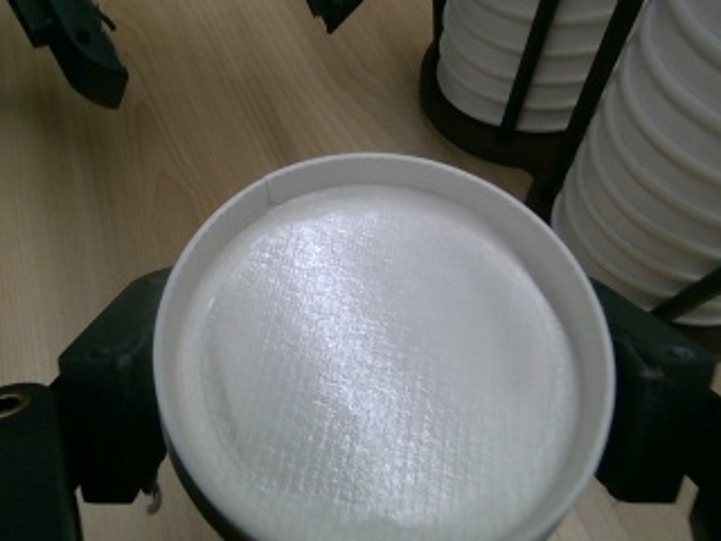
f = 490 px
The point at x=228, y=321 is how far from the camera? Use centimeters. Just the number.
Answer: 7.7
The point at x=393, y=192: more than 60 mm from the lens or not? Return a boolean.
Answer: True
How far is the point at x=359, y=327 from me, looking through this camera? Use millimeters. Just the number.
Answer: 77
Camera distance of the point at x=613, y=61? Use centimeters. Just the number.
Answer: 16.0
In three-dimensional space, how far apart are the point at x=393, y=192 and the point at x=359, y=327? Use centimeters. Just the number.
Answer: 2.6
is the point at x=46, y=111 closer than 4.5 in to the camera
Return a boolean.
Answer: False
